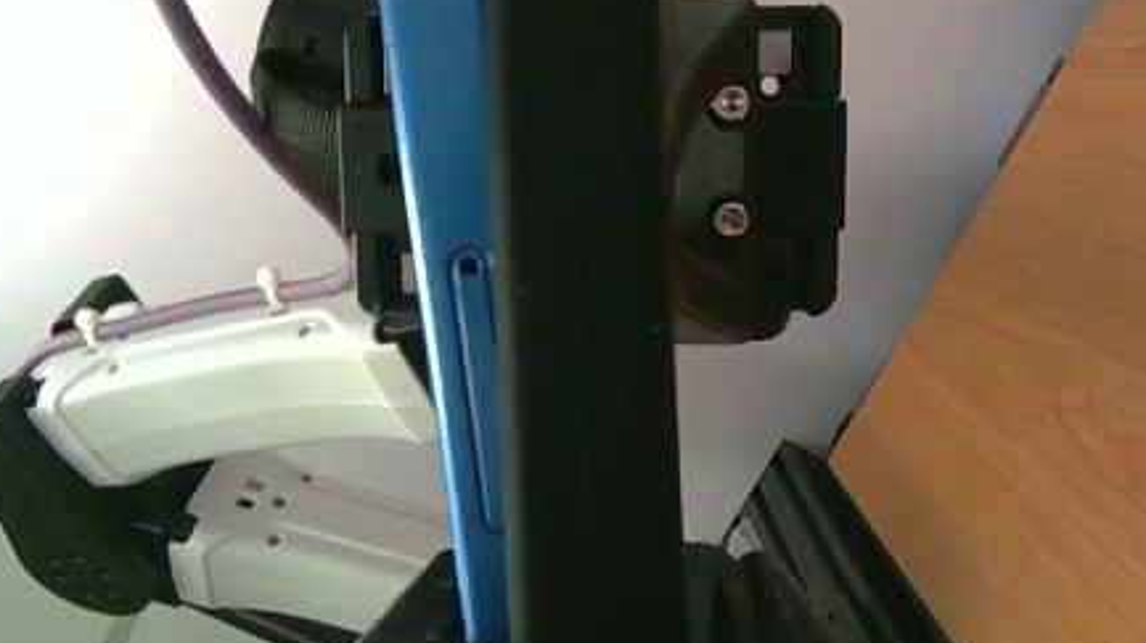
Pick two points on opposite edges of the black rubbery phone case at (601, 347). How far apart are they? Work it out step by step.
Real size ≈ 1.1 cm
Endpoints: (499, 351), (671, 345)
Size in pixels = sqrt((671 - 499)^2 + (351 - 345)^2) = 172 px
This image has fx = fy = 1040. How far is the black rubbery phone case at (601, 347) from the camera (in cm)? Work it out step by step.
Distance from the camera = focal length * real size / size in pixels = 1040 * 1.1 / 172 = 6.7 cm
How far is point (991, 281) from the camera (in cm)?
61.6
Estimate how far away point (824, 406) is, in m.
0.78
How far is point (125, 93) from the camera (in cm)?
71.3
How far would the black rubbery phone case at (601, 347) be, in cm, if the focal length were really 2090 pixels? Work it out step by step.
Distance from the camera = focal length * real size / size in pixels = 2090 * 1.1 / 172 = 13.4 cm
